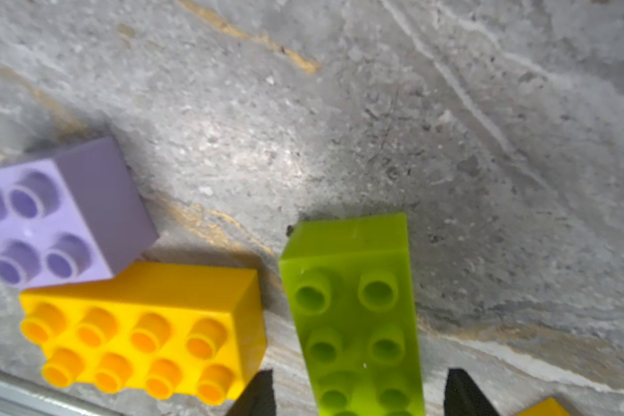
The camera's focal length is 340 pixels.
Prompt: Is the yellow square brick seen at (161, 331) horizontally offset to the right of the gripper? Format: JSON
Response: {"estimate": false}

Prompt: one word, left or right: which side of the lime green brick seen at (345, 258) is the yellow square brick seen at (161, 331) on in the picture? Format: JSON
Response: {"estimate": "left"}

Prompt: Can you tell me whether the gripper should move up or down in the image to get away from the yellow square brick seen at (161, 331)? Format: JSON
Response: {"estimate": "down"}

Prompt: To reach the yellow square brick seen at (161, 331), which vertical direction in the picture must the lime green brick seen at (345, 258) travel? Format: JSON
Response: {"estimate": "down"}

